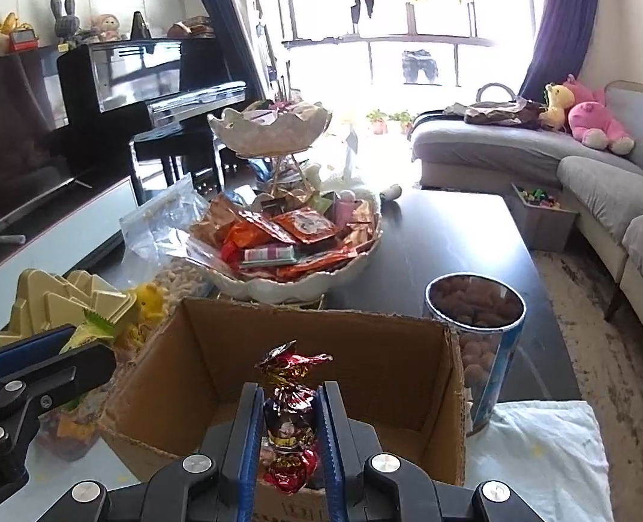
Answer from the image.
Tell me the distance from the camera to the white snack bowl near 284,289. I need it in centimeters. Roughly is fine. -> ~41 cm
Okay, the green-edged packet near 92,329 versus the red foil-wrapped candy near 288,415: which one's closer to the camera? -> The red foil-wrapped candy
Range to the open cardboard box near 344,355 (centimeters)? Roughly is fine. -> ~30 cm
